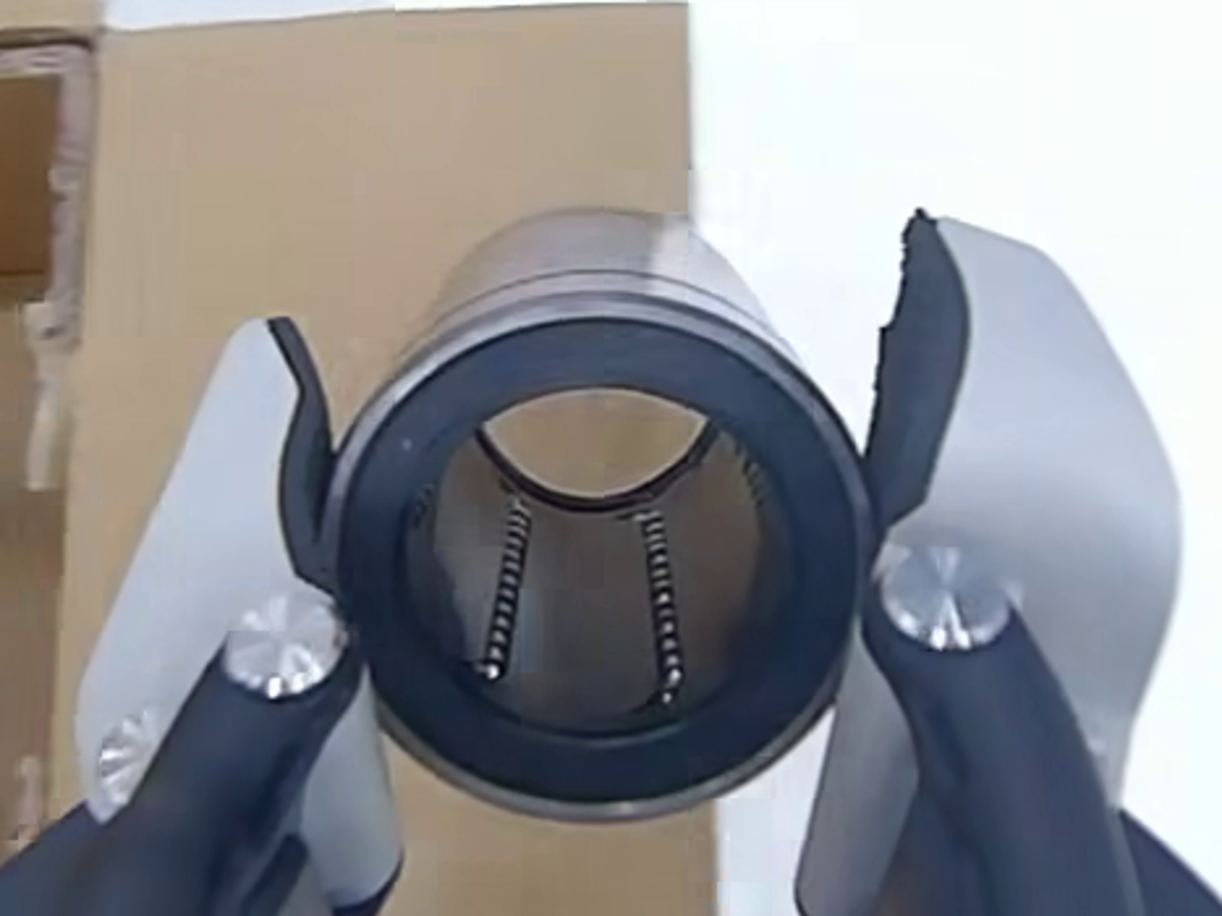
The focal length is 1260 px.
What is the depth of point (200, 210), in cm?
24.0
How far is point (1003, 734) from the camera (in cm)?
7.7
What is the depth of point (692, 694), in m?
0.110
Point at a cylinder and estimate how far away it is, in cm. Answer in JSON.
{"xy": [637, 605], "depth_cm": 12.2}
